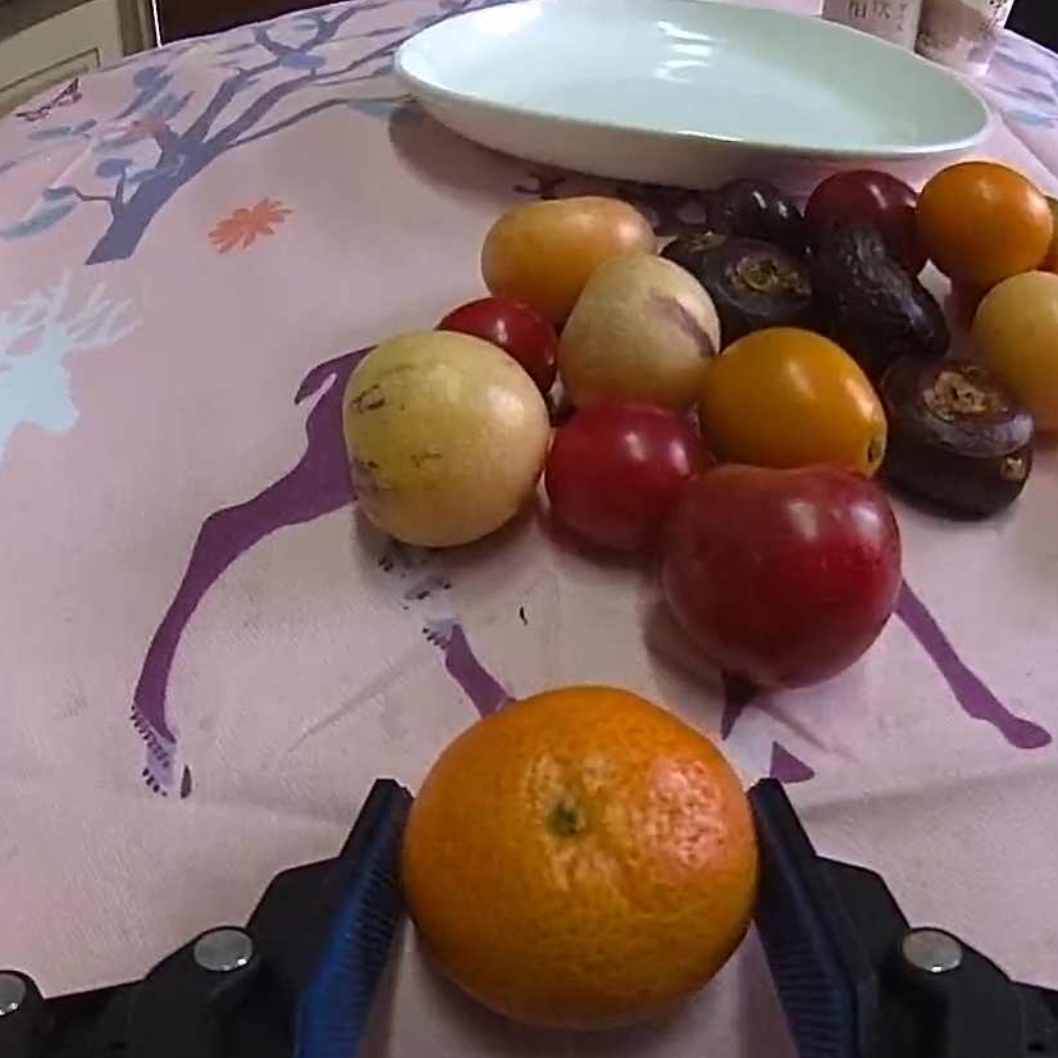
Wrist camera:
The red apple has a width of 1.6 inches.
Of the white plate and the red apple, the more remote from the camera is the white plate.
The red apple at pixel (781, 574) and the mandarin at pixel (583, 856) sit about 2.2 inches from each other.
